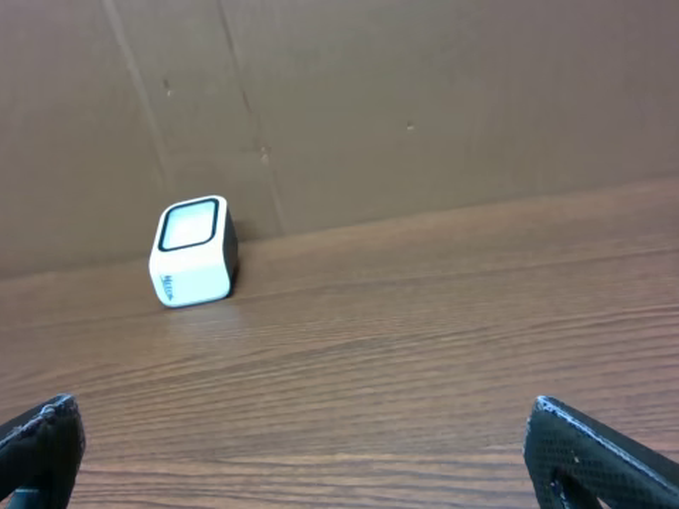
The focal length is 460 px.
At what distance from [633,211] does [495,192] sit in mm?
151

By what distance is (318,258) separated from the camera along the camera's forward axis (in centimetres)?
57.7

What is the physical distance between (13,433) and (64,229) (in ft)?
2.431

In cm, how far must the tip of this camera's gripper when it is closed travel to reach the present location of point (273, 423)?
27.0

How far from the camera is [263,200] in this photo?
64.8 cm

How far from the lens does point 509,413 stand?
1.038 ft

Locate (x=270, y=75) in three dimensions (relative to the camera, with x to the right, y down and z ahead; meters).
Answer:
(-0.087, -0.225, 0.571)

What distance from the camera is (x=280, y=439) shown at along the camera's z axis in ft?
1.084

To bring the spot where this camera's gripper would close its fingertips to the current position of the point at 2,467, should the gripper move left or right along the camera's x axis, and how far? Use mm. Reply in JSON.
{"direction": "left", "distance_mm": 44}

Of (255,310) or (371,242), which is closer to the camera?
(255,310)

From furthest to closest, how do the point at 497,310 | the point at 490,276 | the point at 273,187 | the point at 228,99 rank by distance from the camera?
the point at 273,187 > the point at 228,99 > the point at 490,276 > the point at 497,310

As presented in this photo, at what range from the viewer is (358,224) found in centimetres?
64.9

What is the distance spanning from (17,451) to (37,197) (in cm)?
74.6

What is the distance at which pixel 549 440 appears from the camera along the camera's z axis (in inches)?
3.52

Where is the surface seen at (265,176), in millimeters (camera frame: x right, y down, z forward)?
(-104, -109, 631)

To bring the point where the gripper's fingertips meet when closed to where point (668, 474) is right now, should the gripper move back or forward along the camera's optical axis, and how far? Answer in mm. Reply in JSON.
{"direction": "back", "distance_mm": 28}

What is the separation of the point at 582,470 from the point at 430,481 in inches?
8.88

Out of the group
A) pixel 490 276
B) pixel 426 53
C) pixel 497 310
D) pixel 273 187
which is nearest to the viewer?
pixel 497 310

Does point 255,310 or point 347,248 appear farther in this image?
point 347,248

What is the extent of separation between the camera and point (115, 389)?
16.37 inches

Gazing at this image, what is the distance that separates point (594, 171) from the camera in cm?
59.4

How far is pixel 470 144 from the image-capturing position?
0.591m

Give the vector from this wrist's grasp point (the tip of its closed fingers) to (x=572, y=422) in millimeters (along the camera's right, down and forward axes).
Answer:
(48, -5, -11)

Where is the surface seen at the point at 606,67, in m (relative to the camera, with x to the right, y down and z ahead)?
(0.300, -0.212, 0.541)

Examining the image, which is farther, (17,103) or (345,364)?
(17,103)

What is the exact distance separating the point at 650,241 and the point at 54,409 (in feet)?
1.739

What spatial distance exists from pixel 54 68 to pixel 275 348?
49.3 centimetres
